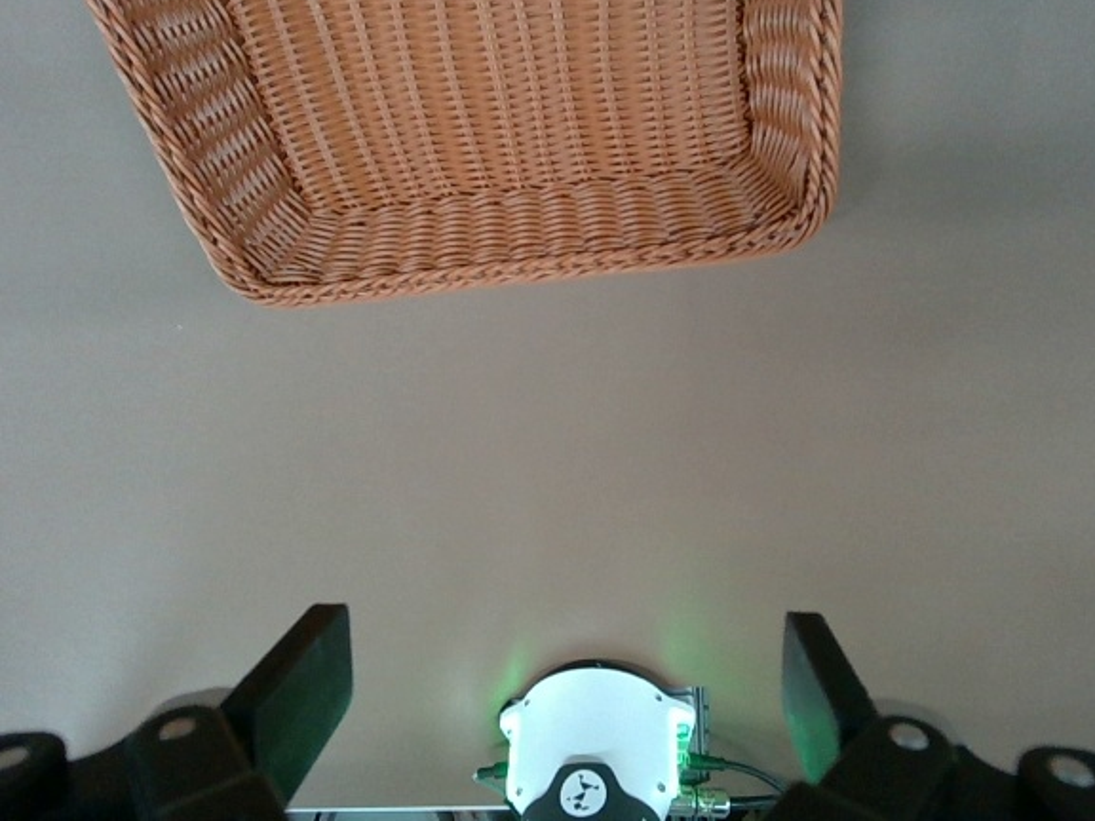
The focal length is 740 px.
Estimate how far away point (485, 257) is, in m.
0.415
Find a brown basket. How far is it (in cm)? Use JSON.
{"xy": [516, 232], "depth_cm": 42.3}
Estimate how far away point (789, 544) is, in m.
0.594
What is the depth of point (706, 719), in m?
0.719
